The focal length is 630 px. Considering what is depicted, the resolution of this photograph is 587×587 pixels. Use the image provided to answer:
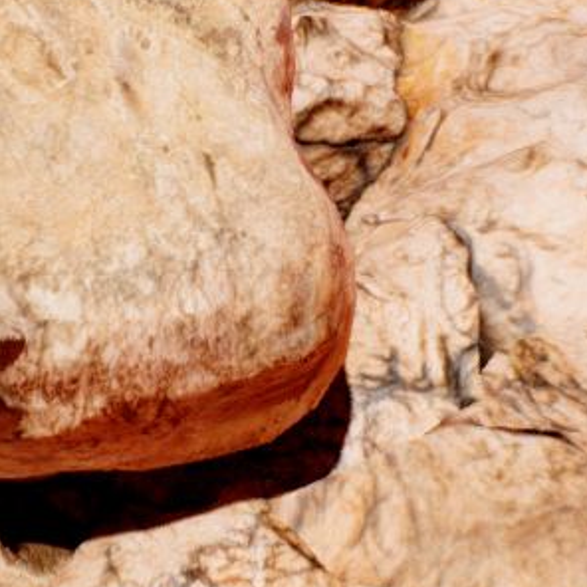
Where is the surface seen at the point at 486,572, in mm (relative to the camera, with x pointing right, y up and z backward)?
(2115, -3138, -8171)

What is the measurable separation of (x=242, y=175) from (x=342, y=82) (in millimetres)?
9479

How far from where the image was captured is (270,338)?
5362mm

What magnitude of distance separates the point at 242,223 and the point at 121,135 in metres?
1.62

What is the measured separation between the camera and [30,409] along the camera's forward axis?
4754mm

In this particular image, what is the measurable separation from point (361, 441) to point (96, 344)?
19.4 feet

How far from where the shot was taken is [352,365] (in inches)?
405

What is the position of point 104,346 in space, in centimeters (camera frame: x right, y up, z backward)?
(-142, -38, -462)

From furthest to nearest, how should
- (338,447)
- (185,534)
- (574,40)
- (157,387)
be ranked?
1. (574,40)
2. (338,447)
3. (185,534)
4. (157,387)

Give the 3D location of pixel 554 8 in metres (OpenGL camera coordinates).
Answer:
(5.65, 6.38, -14.66)

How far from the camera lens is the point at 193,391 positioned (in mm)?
5271

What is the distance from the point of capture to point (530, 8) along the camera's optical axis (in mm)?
14597

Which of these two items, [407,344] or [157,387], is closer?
[157,387]

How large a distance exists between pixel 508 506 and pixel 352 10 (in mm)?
12082

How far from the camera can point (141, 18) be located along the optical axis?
8269 millimetres

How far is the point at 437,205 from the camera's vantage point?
38.1ft

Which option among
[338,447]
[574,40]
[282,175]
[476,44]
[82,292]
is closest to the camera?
[82,292]

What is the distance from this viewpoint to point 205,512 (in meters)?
8.29

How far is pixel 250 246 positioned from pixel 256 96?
2.95 m

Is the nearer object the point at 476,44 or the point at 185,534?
the point at 185,534

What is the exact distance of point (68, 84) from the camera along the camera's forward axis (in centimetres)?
642

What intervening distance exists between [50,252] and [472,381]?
23.3ft
